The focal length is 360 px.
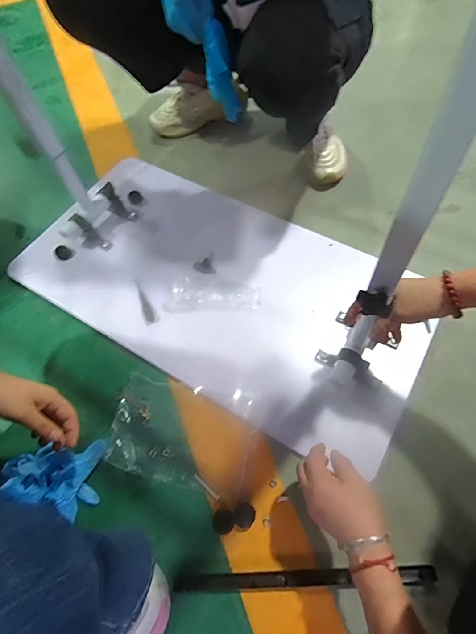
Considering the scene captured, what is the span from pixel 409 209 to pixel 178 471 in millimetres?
474

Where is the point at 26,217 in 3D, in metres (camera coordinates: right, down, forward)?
(-0.442, -0.210, 0.774)

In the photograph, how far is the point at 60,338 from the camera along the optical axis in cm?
66.1

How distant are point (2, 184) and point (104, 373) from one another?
0.479 metres

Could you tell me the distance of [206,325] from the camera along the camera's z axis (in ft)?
2.074

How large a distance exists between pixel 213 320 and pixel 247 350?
8.4cm

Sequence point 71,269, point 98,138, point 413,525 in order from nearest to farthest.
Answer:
point 413,525, point 71,269, point 98,138

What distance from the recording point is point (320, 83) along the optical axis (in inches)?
19.07

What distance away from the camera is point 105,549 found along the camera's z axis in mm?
398

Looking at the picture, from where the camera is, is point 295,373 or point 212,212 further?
point 212,212

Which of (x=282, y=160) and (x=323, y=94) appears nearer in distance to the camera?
(x=323, y=94)

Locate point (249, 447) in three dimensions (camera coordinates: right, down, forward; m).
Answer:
(0.018, 0.199, 0.549)

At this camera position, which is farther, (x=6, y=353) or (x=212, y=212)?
(x=212, y=212)

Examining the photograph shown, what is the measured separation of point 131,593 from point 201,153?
83.1 centimetres

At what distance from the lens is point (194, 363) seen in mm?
607

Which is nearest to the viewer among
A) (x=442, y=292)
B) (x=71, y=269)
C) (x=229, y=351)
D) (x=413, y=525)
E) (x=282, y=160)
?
(x=442, y=292)

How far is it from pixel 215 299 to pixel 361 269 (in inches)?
10.81

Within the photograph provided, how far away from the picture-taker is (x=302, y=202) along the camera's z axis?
779 mm

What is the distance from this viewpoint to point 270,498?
1.692 ft

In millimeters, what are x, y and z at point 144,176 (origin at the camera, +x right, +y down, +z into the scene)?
(-204, -311, 792)

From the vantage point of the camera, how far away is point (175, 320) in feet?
2.124

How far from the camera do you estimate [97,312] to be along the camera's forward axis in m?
0.674

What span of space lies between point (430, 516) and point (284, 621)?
235mm
